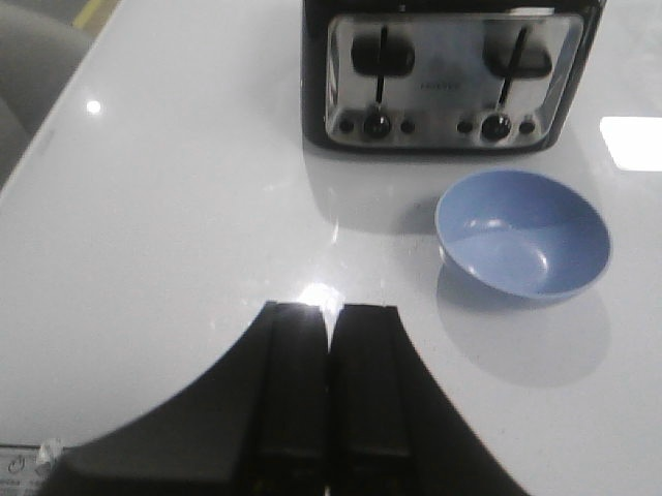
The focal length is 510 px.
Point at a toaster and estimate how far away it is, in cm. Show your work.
Pixel: (470, 76)
Edge pixels: (302, 76), (580, 76)
Span in pixels = 580 - 302 = 278 px
Real span ≈ 24.9 cm
Distance from the camera = focal length * real span / span in pixels = 510 * 24.9 / 278 = 45.7 cm
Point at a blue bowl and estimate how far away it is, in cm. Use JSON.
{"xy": [513, 227], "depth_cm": 46.6}
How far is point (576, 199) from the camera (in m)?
0.429
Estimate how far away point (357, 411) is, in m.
0.080
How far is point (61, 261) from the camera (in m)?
0.458
